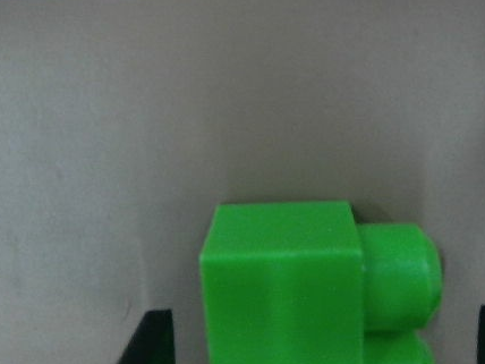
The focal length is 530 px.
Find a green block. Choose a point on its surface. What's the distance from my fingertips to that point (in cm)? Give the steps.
Where the fingertips would meet: at (323, 322), depth ≈ 16.0 cm
Green block: at (306, 286), depth ≈ 12.3 cm
Forward = object depth - fingertip depth = 12.3 - 16.0 = -3.7 cm
Right of the fingertips ≈ -0.7 cm
Down from the fingertips ≈ -2.2 cm
Distance = √(forward² + right² + down²) = √((-3.7)² + (-0.7)² + (-2.2)²) = 4.4 cm
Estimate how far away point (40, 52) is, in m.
0.14
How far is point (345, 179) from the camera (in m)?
0.15
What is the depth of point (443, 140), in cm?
14.6
